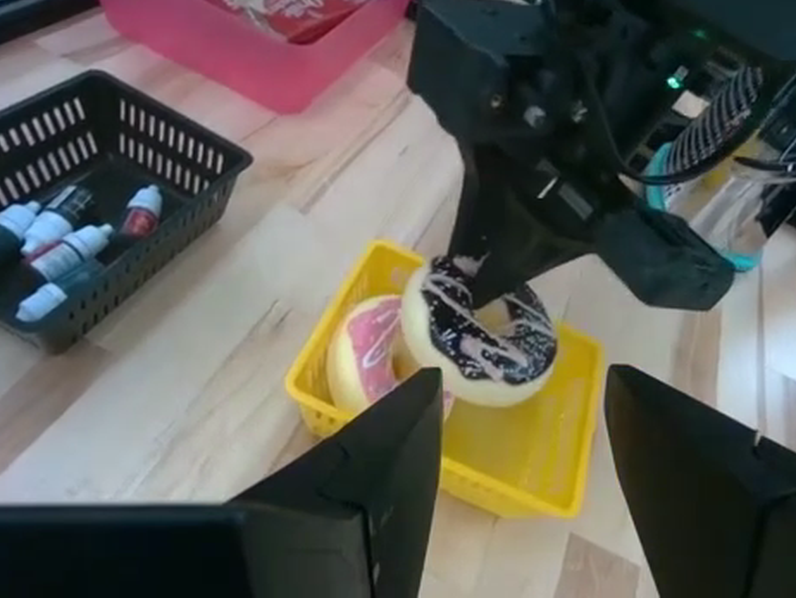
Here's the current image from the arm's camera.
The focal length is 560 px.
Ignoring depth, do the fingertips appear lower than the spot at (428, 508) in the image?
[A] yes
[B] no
[B] no
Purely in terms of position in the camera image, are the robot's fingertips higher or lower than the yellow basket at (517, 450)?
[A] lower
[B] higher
[B] higher
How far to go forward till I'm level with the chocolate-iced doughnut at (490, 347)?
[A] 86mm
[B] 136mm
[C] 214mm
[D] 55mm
[B] 136mm
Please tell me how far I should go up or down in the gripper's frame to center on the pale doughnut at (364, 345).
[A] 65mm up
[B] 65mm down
[B] 65mm down
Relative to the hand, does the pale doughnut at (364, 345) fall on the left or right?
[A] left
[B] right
[A] left
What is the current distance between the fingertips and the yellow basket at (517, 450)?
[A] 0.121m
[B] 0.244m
[B] 0.244m
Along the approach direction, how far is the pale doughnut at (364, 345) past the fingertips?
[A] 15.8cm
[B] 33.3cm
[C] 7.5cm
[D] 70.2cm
[A] 15.8cm
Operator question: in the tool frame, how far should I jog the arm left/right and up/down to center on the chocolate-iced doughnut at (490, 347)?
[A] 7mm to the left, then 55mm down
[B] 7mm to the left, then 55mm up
[A] 7mm to the left, then 55mm down
